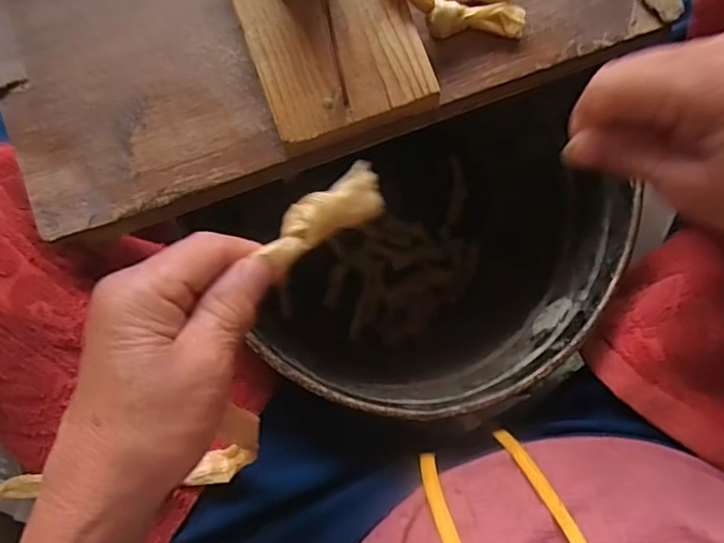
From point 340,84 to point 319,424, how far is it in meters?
0.215

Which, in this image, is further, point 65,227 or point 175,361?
point 65,227

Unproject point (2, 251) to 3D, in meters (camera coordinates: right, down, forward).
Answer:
(-0.197, -0.011, 0.315)

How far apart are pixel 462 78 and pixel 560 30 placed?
0.065 metres

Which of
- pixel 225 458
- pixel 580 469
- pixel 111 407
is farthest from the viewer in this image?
pixel 225 458

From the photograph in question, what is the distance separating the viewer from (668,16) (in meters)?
0.354

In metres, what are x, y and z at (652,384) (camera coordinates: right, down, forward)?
(0.168, 0.065, 0.347)

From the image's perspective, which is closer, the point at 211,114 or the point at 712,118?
the point at 712,118

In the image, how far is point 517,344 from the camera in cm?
43.1

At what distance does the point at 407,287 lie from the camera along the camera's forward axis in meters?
0.660

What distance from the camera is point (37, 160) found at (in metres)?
0.323

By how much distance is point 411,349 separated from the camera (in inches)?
25.63

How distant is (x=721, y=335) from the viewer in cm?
33.5

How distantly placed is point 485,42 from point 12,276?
29.7cm

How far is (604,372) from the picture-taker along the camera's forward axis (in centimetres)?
36.9

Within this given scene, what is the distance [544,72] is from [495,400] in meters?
0.194

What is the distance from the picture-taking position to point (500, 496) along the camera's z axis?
308 mm

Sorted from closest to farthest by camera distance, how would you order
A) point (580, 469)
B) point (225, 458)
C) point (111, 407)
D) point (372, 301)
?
point (111, 407) → point (580, 469) → point (225, 458) → point (372, 301)

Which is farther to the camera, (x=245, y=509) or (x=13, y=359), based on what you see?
(x=245, y=509)

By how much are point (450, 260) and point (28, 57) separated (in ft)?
1.501

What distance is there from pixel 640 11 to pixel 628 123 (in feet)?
0.493

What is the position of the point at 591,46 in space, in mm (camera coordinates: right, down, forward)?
(134, -132, 351)

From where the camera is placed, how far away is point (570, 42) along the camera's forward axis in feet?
1.148
